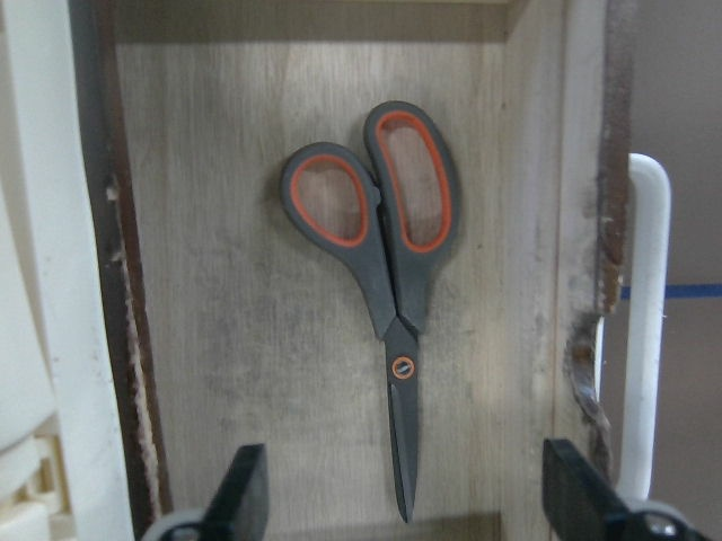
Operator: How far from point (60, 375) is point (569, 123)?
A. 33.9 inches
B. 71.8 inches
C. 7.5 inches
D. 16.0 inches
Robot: C
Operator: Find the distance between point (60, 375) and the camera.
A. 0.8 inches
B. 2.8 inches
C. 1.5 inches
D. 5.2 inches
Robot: D
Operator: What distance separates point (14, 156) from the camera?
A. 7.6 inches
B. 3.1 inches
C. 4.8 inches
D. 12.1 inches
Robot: C
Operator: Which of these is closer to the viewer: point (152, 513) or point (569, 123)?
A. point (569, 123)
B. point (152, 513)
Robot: B
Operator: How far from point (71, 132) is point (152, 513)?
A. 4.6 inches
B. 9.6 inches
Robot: A
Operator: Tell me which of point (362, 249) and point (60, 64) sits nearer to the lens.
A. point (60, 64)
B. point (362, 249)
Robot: A
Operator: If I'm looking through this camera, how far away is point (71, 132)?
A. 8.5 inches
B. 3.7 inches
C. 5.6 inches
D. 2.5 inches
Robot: C
